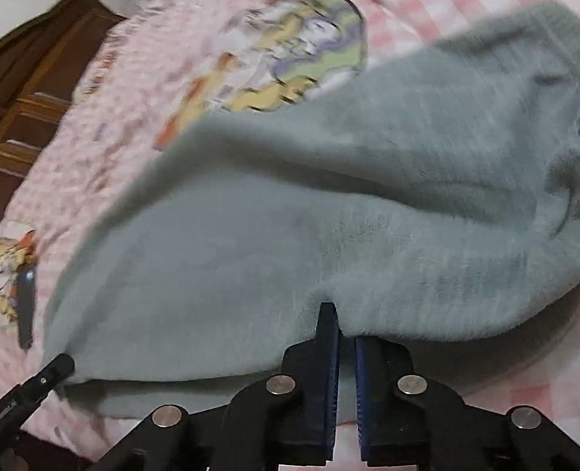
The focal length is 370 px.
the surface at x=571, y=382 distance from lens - 3.8 in
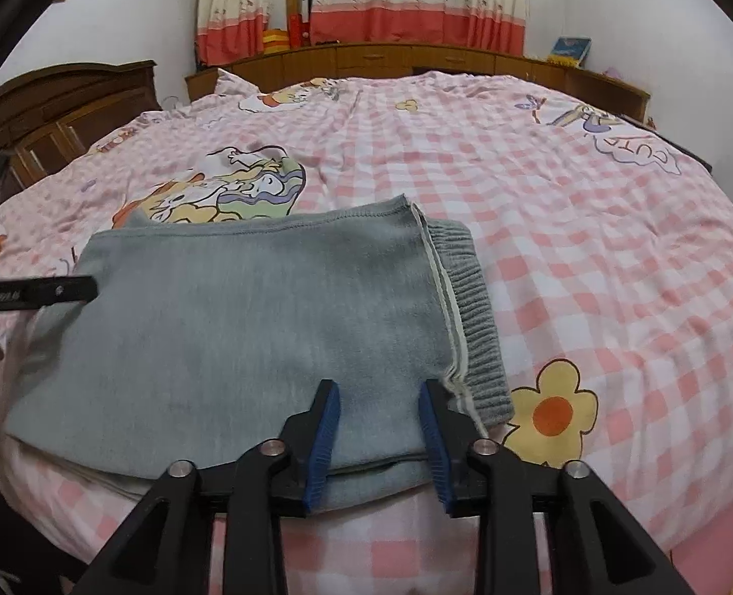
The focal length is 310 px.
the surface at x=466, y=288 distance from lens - 5.6 in
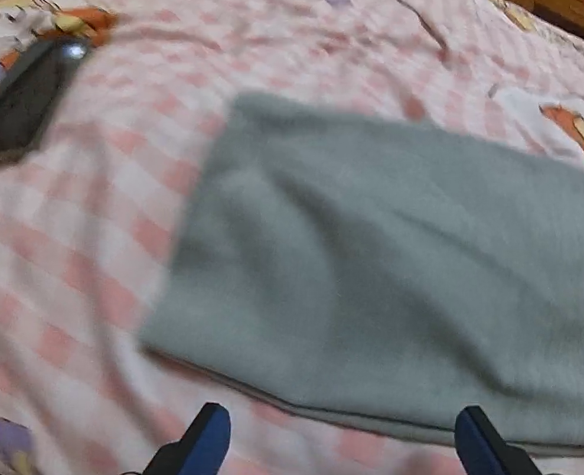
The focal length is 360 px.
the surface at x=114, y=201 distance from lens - 6.2 in
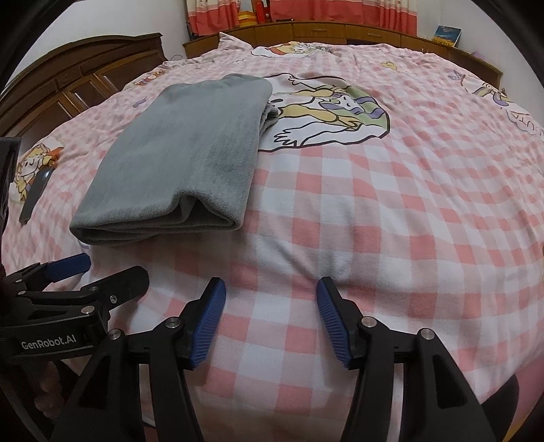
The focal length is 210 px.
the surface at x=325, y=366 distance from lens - 3.2 in
